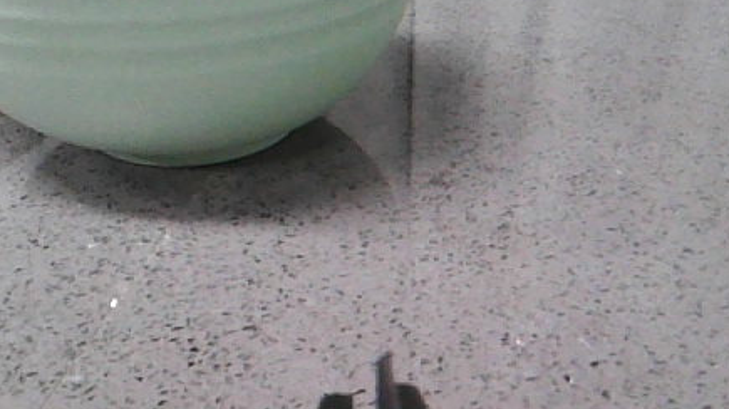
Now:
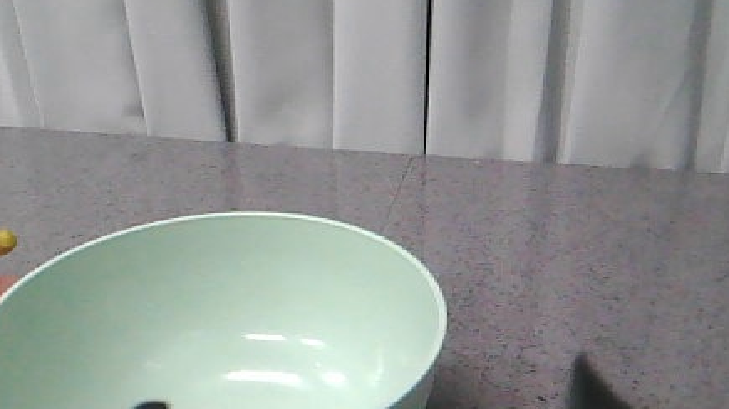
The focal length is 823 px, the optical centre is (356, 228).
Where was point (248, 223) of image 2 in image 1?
out of view
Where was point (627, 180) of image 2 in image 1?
out of view
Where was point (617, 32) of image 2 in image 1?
out of view
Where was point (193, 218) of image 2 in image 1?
out of view
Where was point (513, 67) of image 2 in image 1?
out of view
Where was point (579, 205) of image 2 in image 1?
out of view
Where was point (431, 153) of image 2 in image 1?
out of view
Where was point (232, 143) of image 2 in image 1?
out of view
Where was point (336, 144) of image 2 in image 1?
out of view
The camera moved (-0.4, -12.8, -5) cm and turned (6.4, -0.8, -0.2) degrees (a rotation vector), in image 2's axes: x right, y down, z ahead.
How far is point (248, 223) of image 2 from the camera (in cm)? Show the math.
In image 1: out of view, so can't triangulate
Estimated depth ~ 44.0 cm
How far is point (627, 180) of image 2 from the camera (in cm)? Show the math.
In image 1: out of view, so can't triangulate
Estimated depth ~ 72.9 cm
